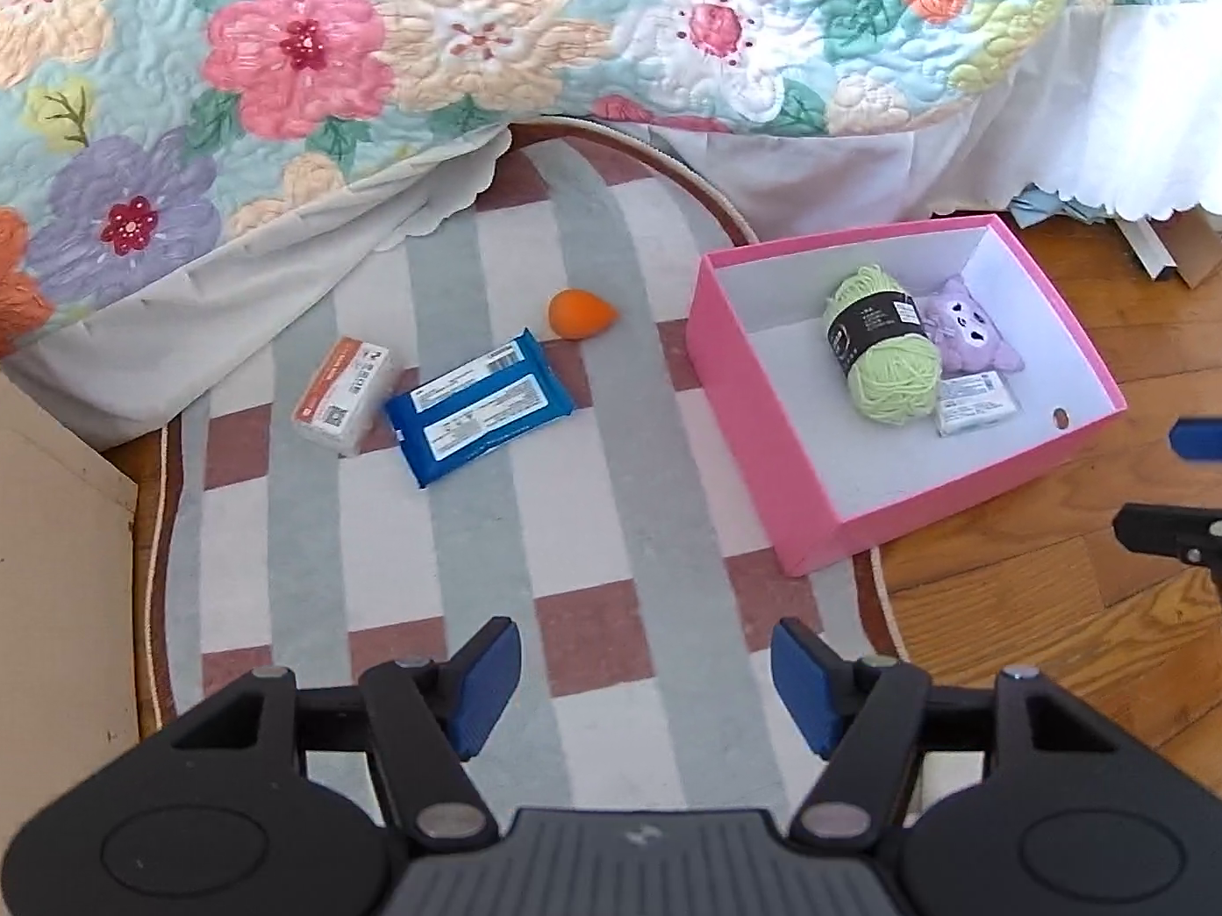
If image x increased to the left instead, would the x of the blue packet at [480, 407] minus the x of the purple plush be negative or positive? Positive.
Pushing the orange-white box at [344, 382] from its left side in the image, would it travel toward the middle or the edge of the photo? The middle.
Poking the purple plush so it drifts toward the orange egg at [581, 312]: left or right side, as the camera sees it? Right.
Does hugging the left side of the frame give less or more clearance from the orange-white box at [344, 382] than hugging the right side? Less.
